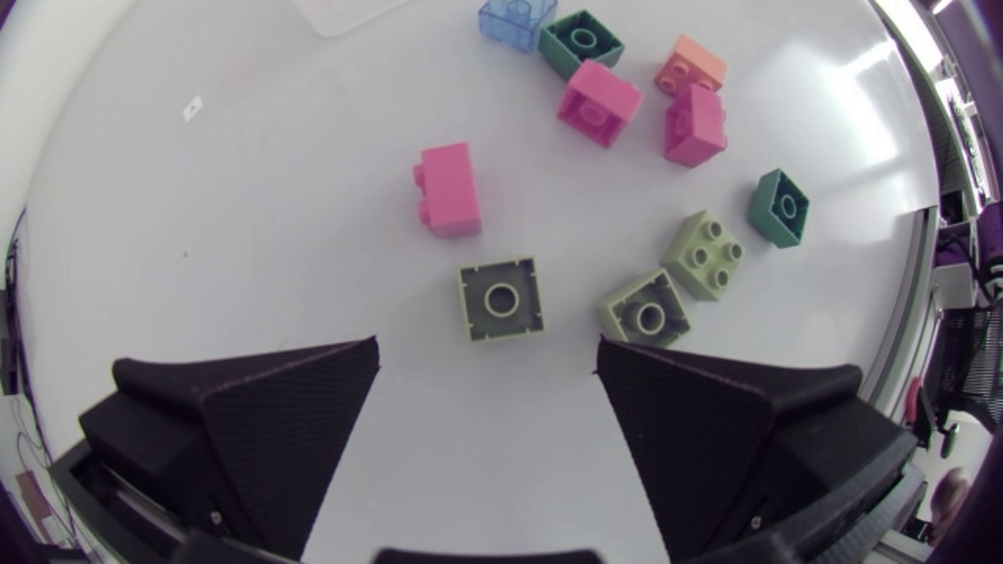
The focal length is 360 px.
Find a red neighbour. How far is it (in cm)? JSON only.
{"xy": [450, 187], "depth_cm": 13.3}
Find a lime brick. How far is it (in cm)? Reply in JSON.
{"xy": [502, 298], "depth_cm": 14.2}
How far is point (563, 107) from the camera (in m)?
0.156
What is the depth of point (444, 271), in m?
0.160
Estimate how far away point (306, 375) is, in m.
0.066
